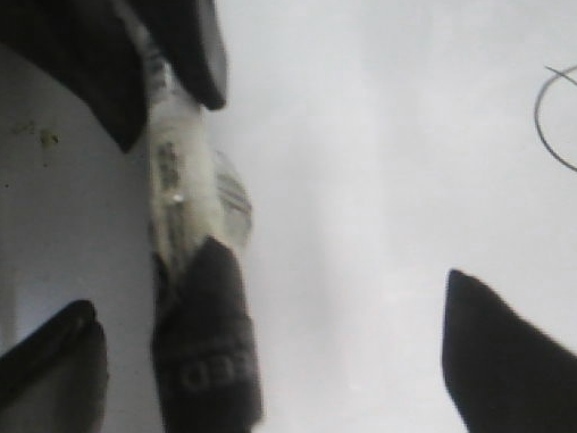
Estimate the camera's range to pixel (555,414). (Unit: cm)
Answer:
7.9 centimetres
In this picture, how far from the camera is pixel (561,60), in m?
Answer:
0.269 metres
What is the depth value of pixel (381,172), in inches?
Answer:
12.6 inches
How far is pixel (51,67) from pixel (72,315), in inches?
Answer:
2.1 inches
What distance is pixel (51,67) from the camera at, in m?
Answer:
0.118 metres
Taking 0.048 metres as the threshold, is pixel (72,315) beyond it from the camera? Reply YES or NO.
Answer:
YES
